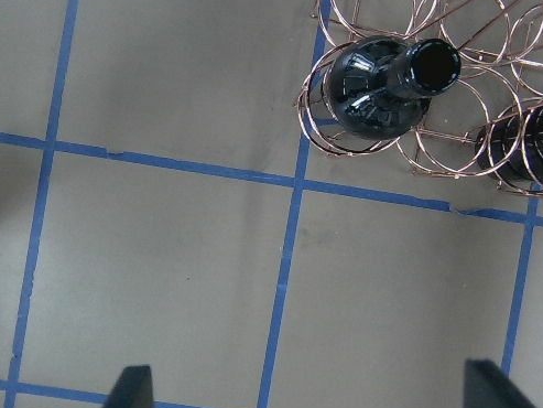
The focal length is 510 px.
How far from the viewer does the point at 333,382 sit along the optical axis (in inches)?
20.39

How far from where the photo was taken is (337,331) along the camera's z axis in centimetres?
51.5

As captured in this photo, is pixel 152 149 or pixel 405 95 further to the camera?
pixel 152 149

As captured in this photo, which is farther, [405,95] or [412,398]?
[412,398]

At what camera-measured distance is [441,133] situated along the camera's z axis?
1.657 ft

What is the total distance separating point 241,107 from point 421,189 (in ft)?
0.646

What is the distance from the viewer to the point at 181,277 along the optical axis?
1.657 ft

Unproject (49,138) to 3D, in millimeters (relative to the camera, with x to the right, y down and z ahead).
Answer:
(-216, -64, 491)

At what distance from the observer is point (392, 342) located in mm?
518

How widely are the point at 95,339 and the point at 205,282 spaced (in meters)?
0.121

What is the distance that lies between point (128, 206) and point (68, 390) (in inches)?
7.48

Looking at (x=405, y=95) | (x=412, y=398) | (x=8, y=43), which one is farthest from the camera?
(x=412, y=398)

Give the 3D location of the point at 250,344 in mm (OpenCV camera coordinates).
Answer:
(-21, 139, 512)

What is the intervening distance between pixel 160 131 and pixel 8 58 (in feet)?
0.529

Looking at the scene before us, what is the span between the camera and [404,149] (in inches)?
19.97

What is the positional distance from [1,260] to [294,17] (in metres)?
0.372

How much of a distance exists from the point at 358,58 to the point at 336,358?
31.1 centimetres

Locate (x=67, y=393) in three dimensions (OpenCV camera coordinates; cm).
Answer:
(-20.0, 18.5, 50.7)

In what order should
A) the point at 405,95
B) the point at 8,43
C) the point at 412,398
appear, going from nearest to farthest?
the point at 405,95 → the point at 8,43 → the point at 412,398

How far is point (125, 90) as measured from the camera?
0.492 metres

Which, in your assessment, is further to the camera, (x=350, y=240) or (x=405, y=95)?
(x=350, y=240)

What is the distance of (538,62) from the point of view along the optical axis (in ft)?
1.671

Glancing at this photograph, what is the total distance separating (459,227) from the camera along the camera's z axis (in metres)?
0.515
